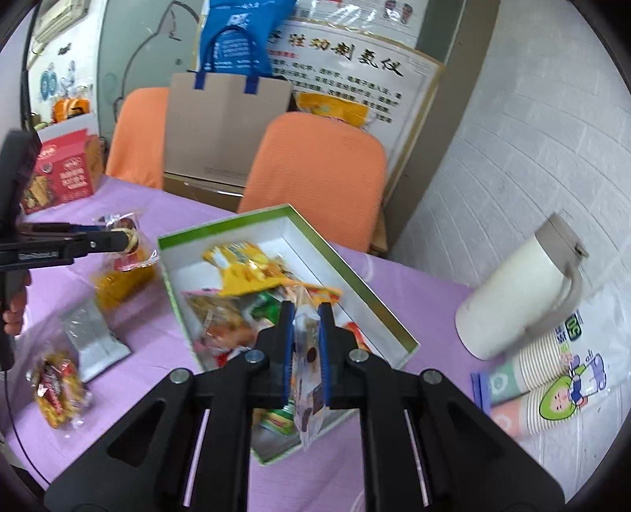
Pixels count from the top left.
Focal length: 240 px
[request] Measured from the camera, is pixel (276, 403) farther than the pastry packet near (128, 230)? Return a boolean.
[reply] false
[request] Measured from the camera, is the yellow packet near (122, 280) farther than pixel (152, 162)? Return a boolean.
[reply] false
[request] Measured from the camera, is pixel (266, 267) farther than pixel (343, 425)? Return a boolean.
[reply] true
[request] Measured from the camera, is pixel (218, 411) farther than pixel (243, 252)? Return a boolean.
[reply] false
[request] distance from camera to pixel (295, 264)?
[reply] Somewhere near 37.4cm.
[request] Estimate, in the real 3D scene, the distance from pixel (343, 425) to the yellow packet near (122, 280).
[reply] It's about 31.0cm.
